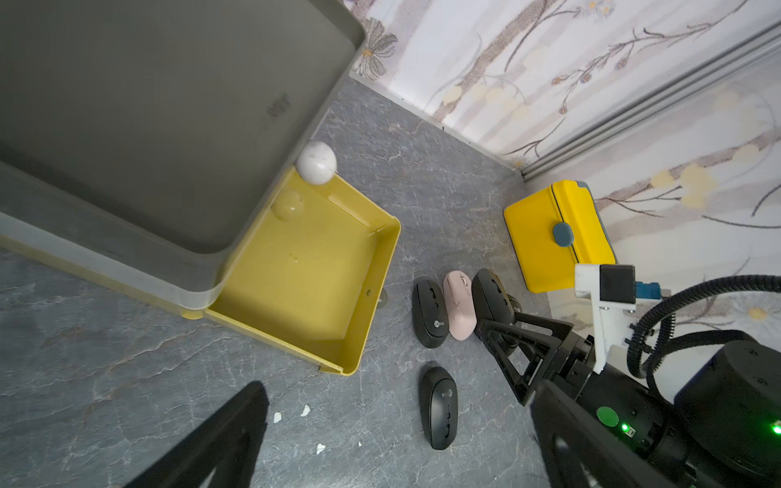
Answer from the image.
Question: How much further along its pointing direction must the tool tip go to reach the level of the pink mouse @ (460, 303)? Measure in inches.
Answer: 11.6in.

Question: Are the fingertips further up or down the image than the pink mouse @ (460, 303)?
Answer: Down.

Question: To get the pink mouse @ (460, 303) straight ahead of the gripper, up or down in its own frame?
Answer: Down.

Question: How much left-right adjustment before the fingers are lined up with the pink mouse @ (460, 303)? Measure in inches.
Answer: Right 4.2in.

